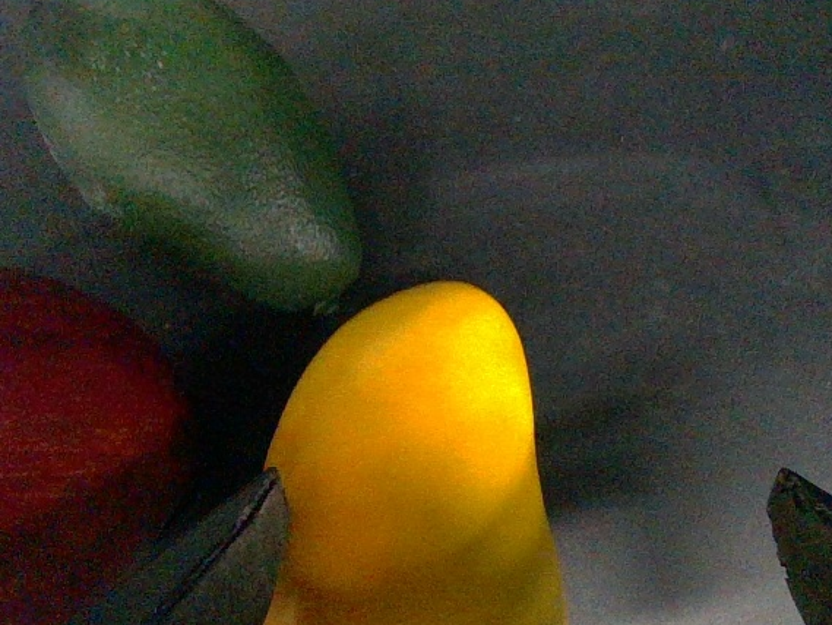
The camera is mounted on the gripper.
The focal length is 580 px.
Prompt: For the next grasp on the mango @ (x=423, y=511), shift left or shift right?
A: left
B: right
Response: A

Prompt: Depth reading at the mango @ (x=423, y=511)?
A: 0.059 meters
B: 0.159 meters
C: 0.036 meters
D: 0.097 meters
Response: D

Prompt: how far is the mango @ (x=423, y=511) off the gripper line vertically in the hand cam
Measure in m.
Response: down: 0.001 meters

